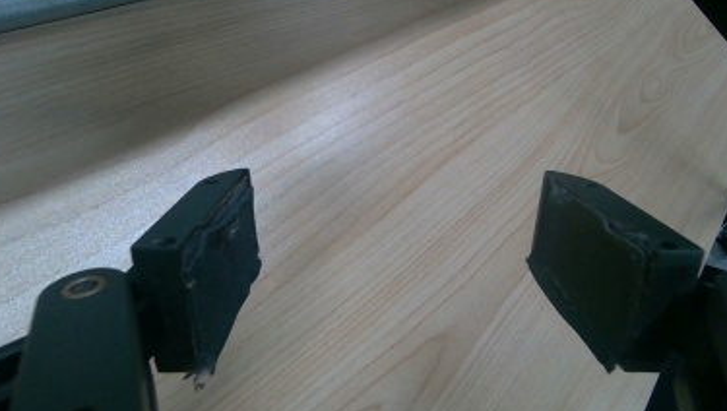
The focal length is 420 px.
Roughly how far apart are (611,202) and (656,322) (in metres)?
0.03

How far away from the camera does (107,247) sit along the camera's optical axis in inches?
5.36

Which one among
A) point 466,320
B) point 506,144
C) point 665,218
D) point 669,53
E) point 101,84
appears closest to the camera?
point 101,84

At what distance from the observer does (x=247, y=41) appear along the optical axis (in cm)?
18.8

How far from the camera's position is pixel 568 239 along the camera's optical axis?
0.09 m

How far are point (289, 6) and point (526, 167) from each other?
15.1 cm

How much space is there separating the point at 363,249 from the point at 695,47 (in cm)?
43.1

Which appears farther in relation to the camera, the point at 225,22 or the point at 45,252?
the point at 225,22

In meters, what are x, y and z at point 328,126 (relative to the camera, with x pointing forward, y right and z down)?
(0.189, -0.015, -0.035)

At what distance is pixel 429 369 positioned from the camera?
0.542 feet

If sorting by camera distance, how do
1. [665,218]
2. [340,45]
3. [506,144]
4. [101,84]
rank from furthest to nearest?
[665,218] > [506,144] > [340,45] > [101,84]

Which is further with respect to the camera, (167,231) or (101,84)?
(101,84)

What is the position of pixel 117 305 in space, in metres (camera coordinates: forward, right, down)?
(0.066, -0.039, 0.016)

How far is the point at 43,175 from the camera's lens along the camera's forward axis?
0.14 metres

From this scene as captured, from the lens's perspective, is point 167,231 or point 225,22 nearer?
point 167,231

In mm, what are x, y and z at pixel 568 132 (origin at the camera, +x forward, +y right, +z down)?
(263, 130, -46)

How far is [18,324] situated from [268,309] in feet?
0.23

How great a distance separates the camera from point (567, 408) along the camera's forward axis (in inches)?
7.30

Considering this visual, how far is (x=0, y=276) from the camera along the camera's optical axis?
0.12 meters

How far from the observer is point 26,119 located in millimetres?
140

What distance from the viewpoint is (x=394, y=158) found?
19.8cm

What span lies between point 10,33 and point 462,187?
190 mm

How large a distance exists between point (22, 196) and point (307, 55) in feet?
0.41
